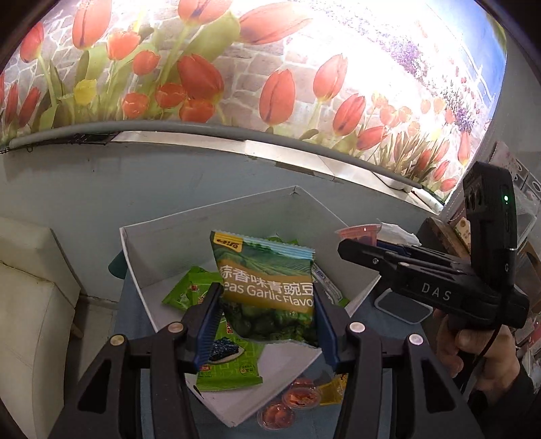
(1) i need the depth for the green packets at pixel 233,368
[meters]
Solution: 0.199 m
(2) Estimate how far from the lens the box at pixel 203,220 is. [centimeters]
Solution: 25.4 cm
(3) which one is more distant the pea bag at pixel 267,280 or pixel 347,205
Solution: pixel 347,205
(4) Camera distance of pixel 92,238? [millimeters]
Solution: 424 mm
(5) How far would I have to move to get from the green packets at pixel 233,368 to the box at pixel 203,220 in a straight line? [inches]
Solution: 7.3 in
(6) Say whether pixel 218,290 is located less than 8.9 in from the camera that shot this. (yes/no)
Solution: yes
